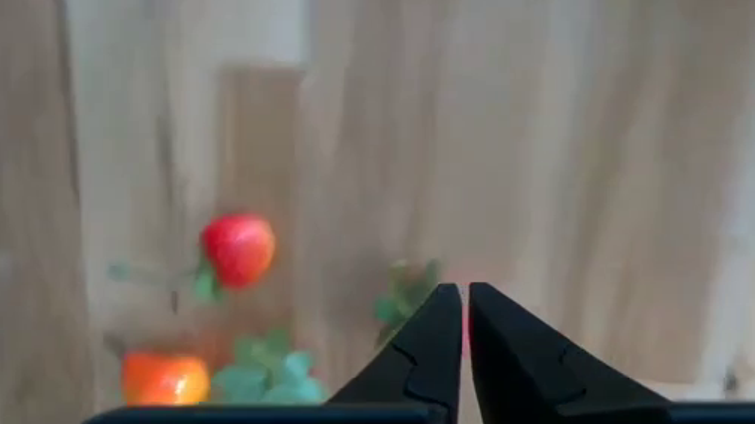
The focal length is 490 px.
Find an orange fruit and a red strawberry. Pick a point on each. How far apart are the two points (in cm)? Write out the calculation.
Orange fruit: pixel (163, 379), depth ~ 18.3 cm
Red strawberry: pixel (236, 236), depth ~ 17.6 cm
Offset across the image ~ 6.3 cm
Depth offset = 18.3 - 17.6 = 0.7 cm
Distance = sqrt(offset across the image**2 + depth offset**2) = sqrt(6.3**2 + 0.7**2) = 6.3 cm
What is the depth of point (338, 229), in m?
0.186
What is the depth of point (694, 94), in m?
0.171
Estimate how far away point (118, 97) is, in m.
0.180
